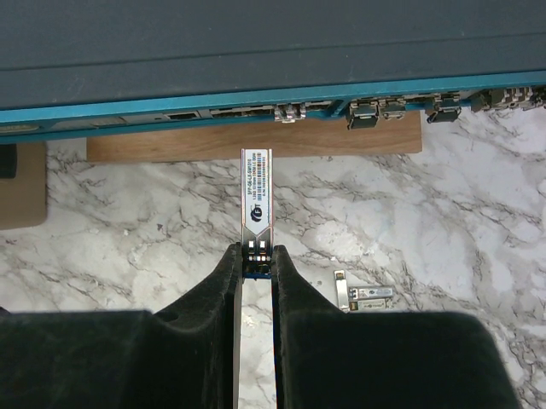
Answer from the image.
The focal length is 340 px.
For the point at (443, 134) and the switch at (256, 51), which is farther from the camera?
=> the point at (443, 134)
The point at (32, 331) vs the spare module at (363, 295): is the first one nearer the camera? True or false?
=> true
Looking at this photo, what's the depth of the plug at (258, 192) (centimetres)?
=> 14.0 centimetres
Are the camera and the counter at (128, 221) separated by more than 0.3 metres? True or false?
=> true
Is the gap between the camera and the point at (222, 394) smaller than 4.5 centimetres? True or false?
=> false
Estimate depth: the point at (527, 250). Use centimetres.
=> 45.4 centimetres
